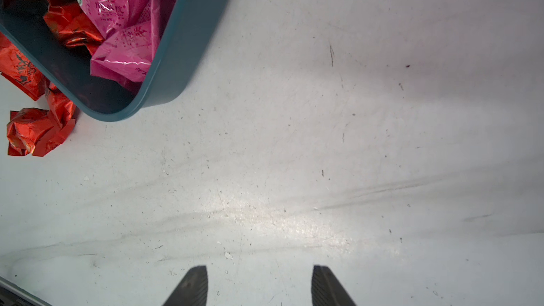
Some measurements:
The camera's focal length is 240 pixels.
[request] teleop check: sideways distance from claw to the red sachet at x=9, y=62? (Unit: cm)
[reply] Roughly 26.3 centimeters to the left.
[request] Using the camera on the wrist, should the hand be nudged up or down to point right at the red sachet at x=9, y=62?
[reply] Up.
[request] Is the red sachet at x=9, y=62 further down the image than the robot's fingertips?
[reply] No.
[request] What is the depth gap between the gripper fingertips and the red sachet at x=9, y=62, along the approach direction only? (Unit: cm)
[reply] The red sachet at x=9, y=62 is 18.9 centimeters ahead.
